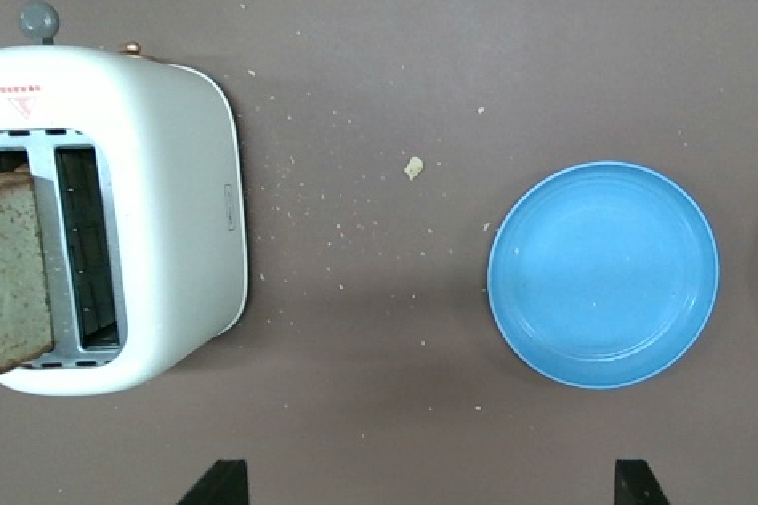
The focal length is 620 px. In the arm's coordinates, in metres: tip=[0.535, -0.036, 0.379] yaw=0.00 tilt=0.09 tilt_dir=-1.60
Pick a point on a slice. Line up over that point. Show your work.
Slice: pixel (4, 315)
Where the gripper would land: (462, 231)
Offset right in the image ~ -0.257 m
Offset up in the image ~ -0.009 m
Image right, in the arm's axes = (cos(yaw), sin(yaw)) = (cos(0.00), sin(0.00)) = (1.000, 0.000)
Image up, in the arm's axes = (-sin(yaw), cos(yaw)) = (0.000, 1.000)
Move = offset right * image right + offset up * image up = -0.257 * (1.000, 0.000) + (-0.009) * (0.000, 1.000) = (-0.257, -0.009) m
Target = tip + move = (0.535, -0.036) + (-0.257, -0.009) = (0.278, -0.045) m
Length of the move = sqrt((-0.257)**2 + (-0.009)**2) = 0.257 m
Lined up before moving (within 0.02 m)? 0.257 >= 0.02, so no
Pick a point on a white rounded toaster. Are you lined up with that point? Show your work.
White rounded toaster: pixel (127, 143)
Where the gripper would land: (462, 231)
Offset right in the image ~ -0.198 m
Offset up in the image ~ 0.085 m
Image right, in the arm's axes = (cos(yaw), sin(yaw)) = (cos(0.00), sin(0.00)) = (1.000, 0.000)
Image up, in the arm's axes = (-sin(yaw), cos(yaw)) = (0.000, 1.000)
Move = offset right * image right + offset up * image up = -0.198 * (1.000, 0.000) + 0.085 * (0.000, 1.000) = (-0.198, 0.085) m
Target = tip + move = (0.535, -0.036) + (-0.198, 0.085) = (0.337, 0.049) m
Length of the move = sqrt((-0.198)**2 + 0.085**2) = 0.215 m
Lined up (within 0.02 m)? 0.215 >= 0.02, so no
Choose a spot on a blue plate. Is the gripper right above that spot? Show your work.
Blue plate: pixel (604, 254)
Where the gripper would land: (462, 231)
Offset right in the image ~ 0.124 m
Offset up in the image ~ -0.021 m
Image right, in the arm's axes = (cos(yaw), sin(yaw)) = (cos(0.00), sin(0.00)) = (1.000, 0.000)
Image up, in the arm's axes = (-sin(yaw), cos(yaw)) = (0.000, 1.000)
Move = offset right * image right + offset up * image up = 0.124 * (1.000, 0.000) + (-0.021) * (0.000, 1.000) = (0.124, -0.021) m
Target = tip + move = (0.535, -0.036) + (0.124, -0.021) = (0.659, -0.057) m
Length of the move = sqrt(0.124**2 + (-0.021)**2) = 0.126 m
Lined up (within 0.02 m)? 0.126 >= 0.02, so no
